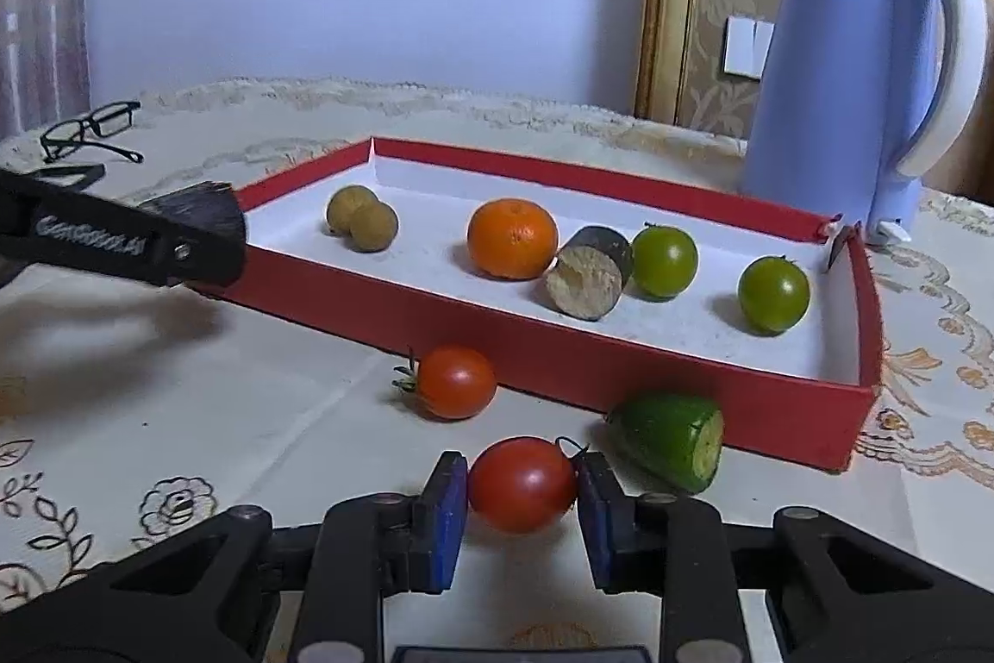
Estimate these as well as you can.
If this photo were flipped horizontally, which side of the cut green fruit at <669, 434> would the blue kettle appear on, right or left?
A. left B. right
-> A. left
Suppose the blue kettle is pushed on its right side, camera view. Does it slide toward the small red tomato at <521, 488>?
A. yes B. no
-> A. yes
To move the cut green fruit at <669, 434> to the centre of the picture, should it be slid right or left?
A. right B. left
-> B. left
